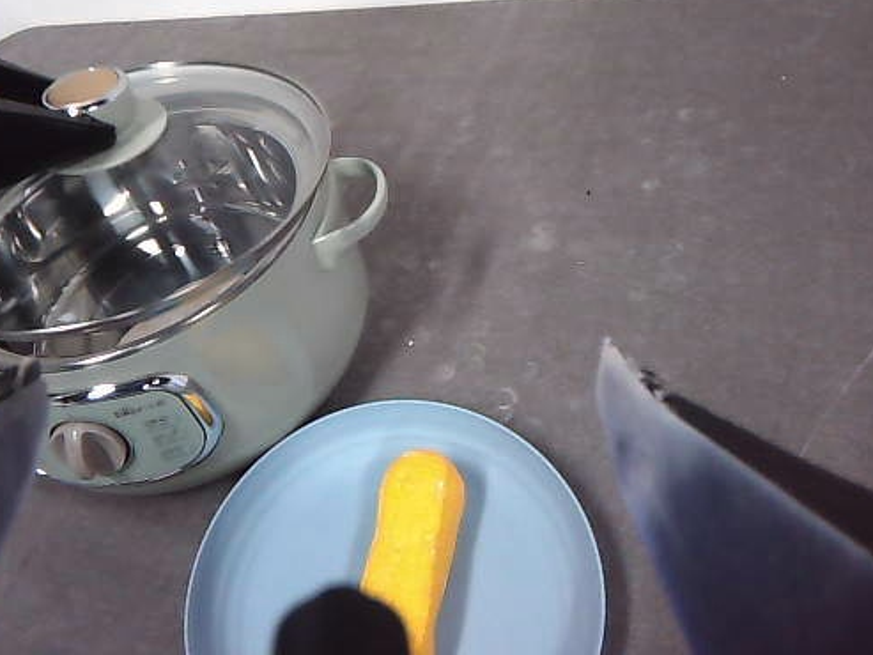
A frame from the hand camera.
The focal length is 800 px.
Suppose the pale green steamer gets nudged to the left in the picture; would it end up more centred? no
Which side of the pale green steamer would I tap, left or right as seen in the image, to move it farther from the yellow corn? right
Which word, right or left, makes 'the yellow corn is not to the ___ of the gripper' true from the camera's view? left
